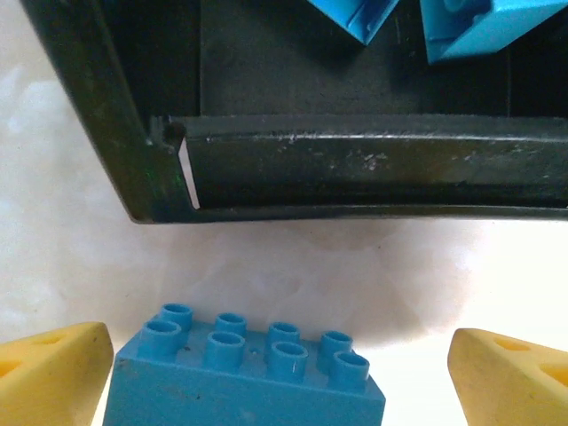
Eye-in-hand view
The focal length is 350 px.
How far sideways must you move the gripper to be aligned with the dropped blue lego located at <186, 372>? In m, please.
left 0.021 m
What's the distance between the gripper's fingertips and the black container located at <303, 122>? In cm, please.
about 5.9 cm
